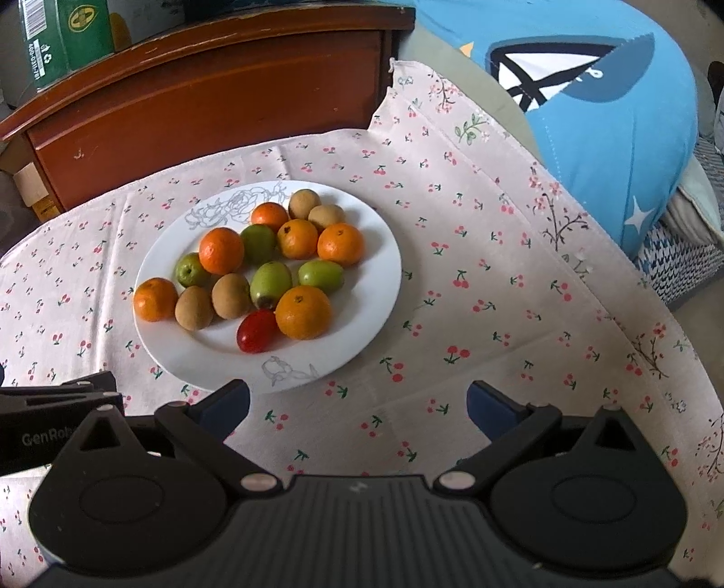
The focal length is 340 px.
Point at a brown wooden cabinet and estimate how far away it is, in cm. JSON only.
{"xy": [203, 104], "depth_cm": 28.9}
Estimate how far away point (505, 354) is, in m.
0.206
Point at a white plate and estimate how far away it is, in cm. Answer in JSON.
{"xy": [362, 329], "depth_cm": 20.7}
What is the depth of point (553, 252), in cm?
20.7
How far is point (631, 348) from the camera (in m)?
0.173
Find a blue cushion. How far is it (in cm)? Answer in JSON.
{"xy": [602, 113], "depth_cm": 13.2}
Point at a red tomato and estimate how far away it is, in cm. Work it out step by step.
Pixel: (258, 336)
Edge pixels: (250, 313), (263, 352)
Apparent size = sqrt((263 - 250)**2 + (352 - 313)**2) = 41 px
Physical size ~ 2.5 cm
Depth = focal length * physical size / apparent size = 340 * 2.5 / 41 = 20.7 cm
